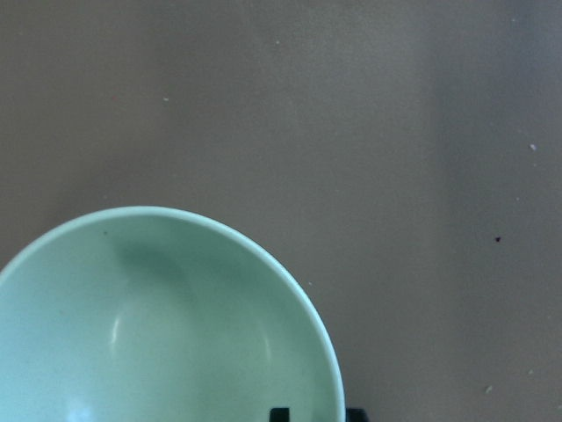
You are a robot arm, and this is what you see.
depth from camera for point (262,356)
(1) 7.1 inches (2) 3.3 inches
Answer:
1
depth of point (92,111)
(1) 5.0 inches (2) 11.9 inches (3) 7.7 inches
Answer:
3
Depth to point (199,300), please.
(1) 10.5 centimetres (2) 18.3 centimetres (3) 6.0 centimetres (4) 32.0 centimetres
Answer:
2
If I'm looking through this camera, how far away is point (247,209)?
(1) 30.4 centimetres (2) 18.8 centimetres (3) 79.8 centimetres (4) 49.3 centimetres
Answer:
2
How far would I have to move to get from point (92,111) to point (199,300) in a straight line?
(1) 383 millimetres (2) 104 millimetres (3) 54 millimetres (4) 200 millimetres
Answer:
2
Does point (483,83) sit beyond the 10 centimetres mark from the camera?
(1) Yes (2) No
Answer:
1
